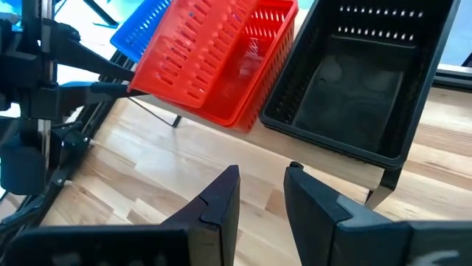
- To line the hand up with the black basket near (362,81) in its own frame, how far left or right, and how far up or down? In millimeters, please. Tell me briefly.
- Move 115 mm to the right and 20 mm up.
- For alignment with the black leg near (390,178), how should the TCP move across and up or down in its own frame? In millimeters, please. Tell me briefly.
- Go 106 mm to the right and 41 mm down.
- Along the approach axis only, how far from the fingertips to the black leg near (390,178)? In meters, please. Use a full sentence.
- The axial distance from the jaws to the black leg near (390,178) is 0.065 m.
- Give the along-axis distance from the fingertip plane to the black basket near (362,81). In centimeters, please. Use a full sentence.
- The gripper's remaining advance to be level with the black basket near (362,81) is 15.3 cm.
